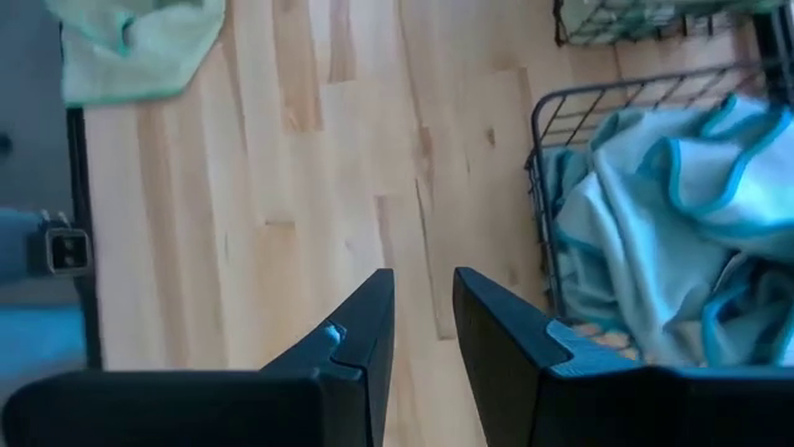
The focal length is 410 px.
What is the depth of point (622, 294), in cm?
28.7
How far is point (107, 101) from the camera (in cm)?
45.3
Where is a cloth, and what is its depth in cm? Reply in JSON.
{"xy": [643, 258], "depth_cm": 27.8}
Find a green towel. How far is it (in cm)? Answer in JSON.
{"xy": [139, 42], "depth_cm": 42.6}
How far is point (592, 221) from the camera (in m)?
0.302
